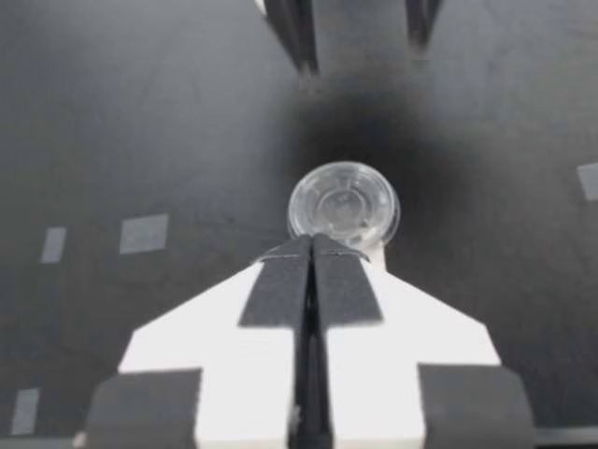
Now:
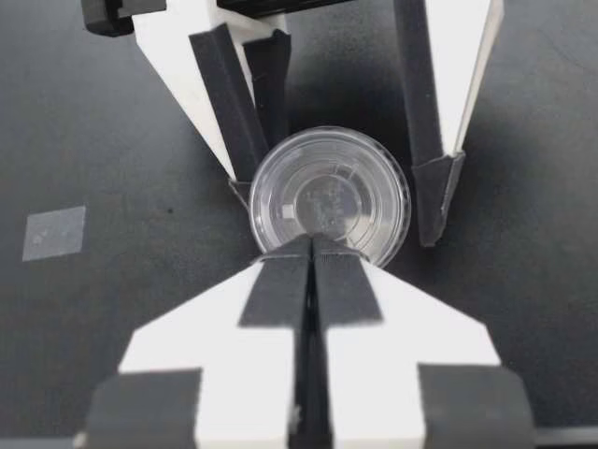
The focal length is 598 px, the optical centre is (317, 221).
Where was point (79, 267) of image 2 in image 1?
[162, 259]
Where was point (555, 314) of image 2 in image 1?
[515, 298]
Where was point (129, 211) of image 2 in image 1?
[199, 219]
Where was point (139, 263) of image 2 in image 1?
[208, 257]
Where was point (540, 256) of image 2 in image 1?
[506, 256]
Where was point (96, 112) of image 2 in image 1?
[173, 144]
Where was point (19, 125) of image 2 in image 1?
[113, 152]
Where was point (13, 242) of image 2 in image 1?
[111, 240]
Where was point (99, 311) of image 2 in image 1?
[178, 292]
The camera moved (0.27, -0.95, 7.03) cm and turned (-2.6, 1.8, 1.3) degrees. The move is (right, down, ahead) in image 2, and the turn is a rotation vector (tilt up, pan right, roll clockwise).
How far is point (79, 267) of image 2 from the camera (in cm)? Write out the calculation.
Match in image 1: (162, 259)
Lens distortion: small
With the camera's turn undone = (162, 259) rotated by (2.6, -1.8, -1.3) degrees = (143, 236)
Shift in x = 143 - 79 = 64 px
Pixels from centre = 143 - 317 = -174 px
Depth = (focal length × move right - pixels from centre × move ahead) / shift = (598 × 0.27 - (-174) × 7.03) / 64 = (161.46 - (-1223.22)) / 64 = 1384.68 / 64 = 21.6 cm
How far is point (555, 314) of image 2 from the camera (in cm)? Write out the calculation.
Match in image 1: (515, 298)
Lens distortion: small
With the camera's turn undone = (515, 298) rotated by (2.6, -1.8, -1.3) degrees = (495, 266)
Shift in x = 495 - 555 = -60 px
Pixels from centre = 495 - 317 = 178 px
Depth = (focal length × move right - pixels from centre × move ahead) / shift = (598 × 0.27 - 178 × 7.03) / (-60) = (161.46 - 1251.34) / (-60) = -1089.88 / (-60) = 18.2 cm
